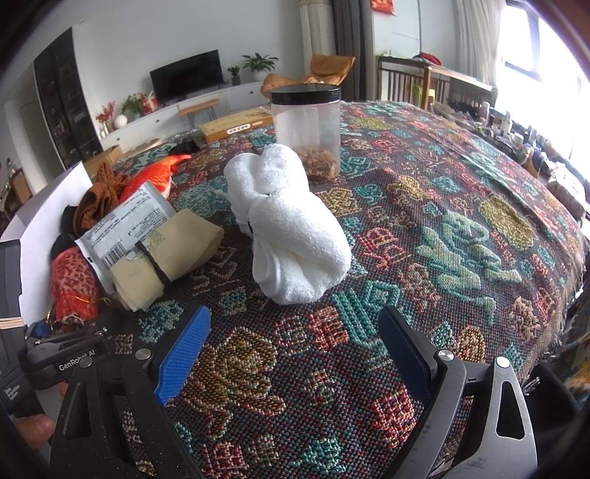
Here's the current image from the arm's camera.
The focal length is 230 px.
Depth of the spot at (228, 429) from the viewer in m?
The distance between the lens and the spot at (228, 429) is 0.107 meters.

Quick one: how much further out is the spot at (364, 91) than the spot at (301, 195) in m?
The depth of the spot at (364, 91) exceeds that of the spot at (301, 195) by 1.939 meters.

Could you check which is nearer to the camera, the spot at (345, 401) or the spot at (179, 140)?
Of the spot at (179, 140) and the spot at (345, 401), the one nearer the lens is the spot at (345, 401).

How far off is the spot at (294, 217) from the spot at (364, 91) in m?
Straight-line distance, the spot at (364, 91) to the spot at (294, 217): 2.737 meters.

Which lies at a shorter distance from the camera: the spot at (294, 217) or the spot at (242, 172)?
The nearer to the camera, of the spot at (294, 217) and the spot at (242, 172), is the spot at (294, 217).

